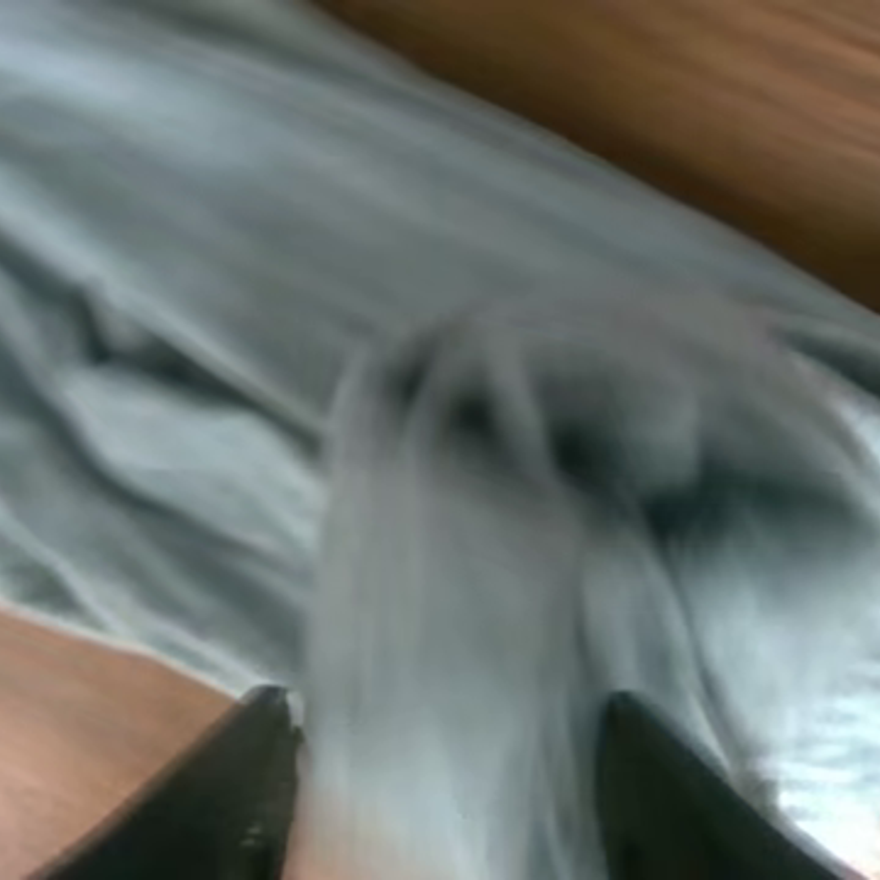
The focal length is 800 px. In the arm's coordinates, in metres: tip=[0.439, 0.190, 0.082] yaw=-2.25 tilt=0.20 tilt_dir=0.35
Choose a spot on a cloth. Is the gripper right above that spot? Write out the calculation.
Cloth: pixel (165, 314)
Spot straight below the gripper: (514, 468)
Offset right in the image ~ -0.075 m
Offset up in the image ~ 0.034 m
Image right, in the arm's axes = (cos(yaw), sin(yaw)) = (cos(-2.25), sin(-2.25)) = (-0.628, -0.778)
Image up, in the arm's axes = (-sin(yaw), cos(yaw)) = (0.778, -0.628)
Move = offset right * image right + offset up * image up = -0.075 * (-0.628, -0.778) + 0.034 * (0.778, -0.628) = (0.074, 0.037) m
Goal = tip + move = (0.439, 0.190) + (0.074, 0.037) = (0.513, 0.227) m
Distance to move = sqrt(0.074**2 + 0.037**2) = 0.083 m
Lined up (within 0.02 m)? 0.083 >= 0.02, so no
